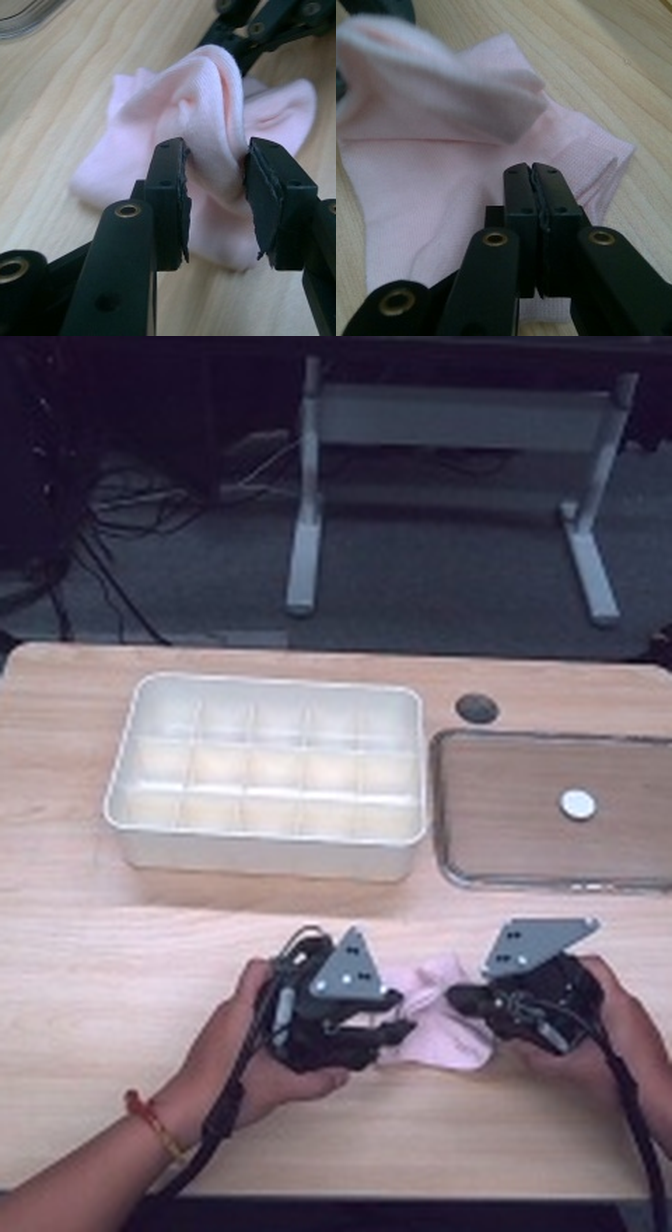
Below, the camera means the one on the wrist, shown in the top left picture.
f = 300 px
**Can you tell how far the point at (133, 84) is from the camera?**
17.8 cm

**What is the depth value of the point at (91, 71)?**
18.7 cm

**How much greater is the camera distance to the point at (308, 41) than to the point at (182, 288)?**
7.5 cm

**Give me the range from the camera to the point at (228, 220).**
11.2 cm

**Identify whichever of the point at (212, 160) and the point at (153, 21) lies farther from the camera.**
The point at (153, 21)

